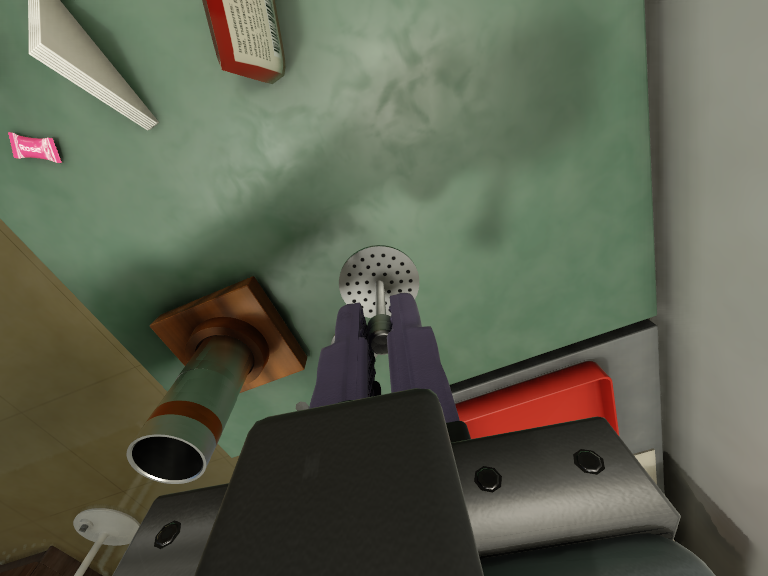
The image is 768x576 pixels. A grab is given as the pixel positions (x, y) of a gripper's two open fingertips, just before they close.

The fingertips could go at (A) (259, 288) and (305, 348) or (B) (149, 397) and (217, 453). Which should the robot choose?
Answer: B

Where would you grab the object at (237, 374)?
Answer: [[128, 416], [241, 427]]

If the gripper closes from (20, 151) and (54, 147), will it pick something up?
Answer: No

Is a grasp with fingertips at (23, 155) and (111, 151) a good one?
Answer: No

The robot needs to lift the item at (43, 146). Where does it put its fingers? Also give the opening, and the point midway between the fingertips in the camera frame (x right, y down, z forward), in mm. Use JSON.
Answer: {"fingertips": [[28, 121], [43, 171]], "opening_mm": 41, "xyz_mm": [-304, -123, 299]}

